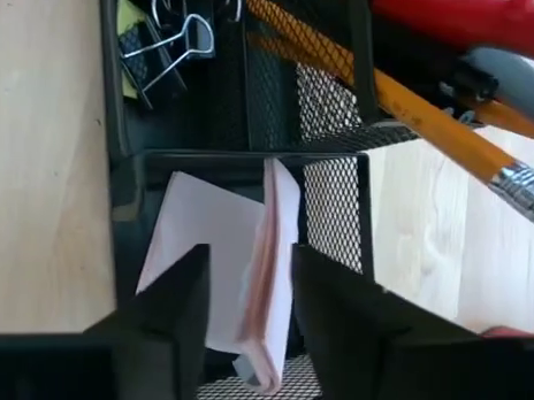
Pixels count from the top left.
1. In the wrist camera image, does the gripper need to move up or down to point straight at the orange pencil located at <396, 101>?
up
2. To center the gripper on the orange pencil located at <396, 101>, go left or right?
right
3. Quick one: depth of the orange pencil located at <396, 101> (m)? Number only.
0.10
